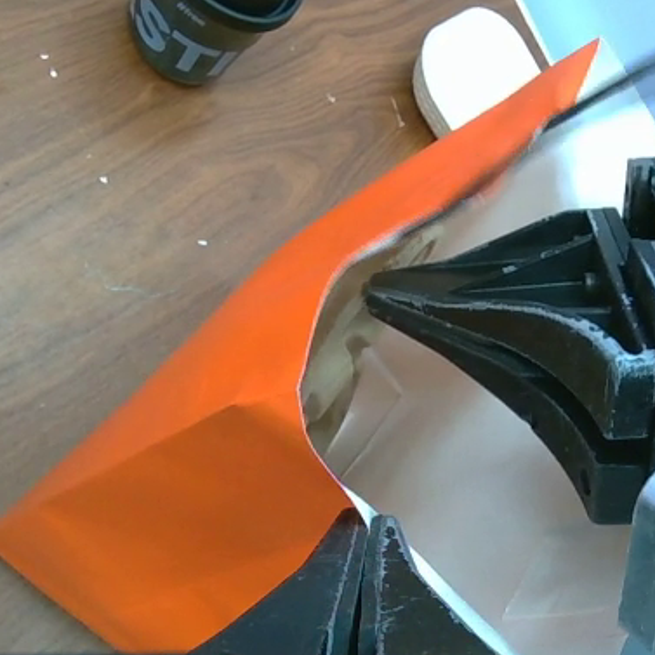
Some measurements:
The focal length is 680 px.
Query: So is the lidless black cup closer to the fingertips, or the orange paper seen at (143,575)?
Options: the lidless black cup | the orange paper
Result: the orange paper
